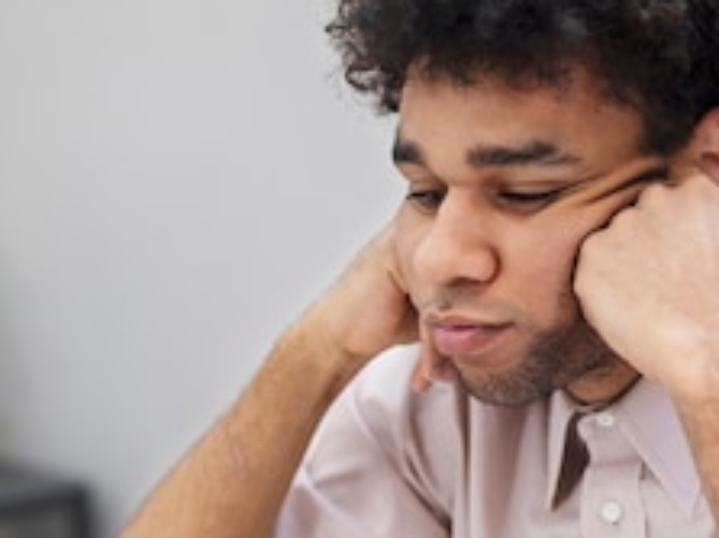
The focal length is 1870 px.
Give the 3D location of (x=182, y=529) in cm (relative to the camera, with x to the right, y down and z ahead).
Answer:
(-12, 18, 131)

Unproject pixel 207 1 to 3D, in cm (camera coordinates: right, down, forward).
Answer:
(-24, -42, 299)

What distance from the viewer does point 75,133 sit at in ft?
10.9

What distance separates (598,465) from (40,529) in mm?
2448

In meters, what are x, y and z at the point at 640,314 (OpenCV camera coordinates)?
(0.16, 0.03, 1.08)

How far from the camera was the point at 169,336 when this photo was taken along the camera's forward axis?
315 cm

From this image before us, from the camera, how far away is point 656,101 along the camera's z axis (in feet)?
3.84

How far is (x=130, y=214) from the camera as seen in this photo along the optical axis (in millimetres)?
3215

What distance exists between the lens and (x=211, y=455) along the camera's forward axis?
4.34ft

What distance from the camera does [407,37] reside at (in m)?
1.19

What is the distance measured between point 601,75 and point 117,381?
2237mm

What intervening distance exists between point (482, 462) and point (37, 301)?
228 centimetres

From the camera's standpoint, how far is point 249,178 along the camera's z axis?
9.64 feet

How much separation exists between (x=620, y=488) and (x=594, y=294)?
7.3 inches

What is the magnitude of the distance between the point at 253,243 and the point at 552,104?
1827 mm

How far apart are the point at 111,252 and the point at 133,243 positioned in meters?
0.07

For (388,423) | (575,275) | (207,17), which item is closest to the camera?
(575,275)

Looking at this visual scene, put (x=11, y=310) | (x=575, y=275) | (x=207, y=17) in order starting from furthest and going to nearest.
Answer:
(x=11, y=310), (x=207, y=17), (x=575, y=275)

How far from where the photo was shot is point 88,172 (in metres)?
3.30

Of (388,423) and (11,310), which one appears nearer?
(388,423)

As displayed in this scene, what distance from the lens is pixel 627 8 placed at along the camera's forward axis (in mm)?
1141

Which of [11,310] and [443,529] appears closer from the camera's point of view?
[443,529]
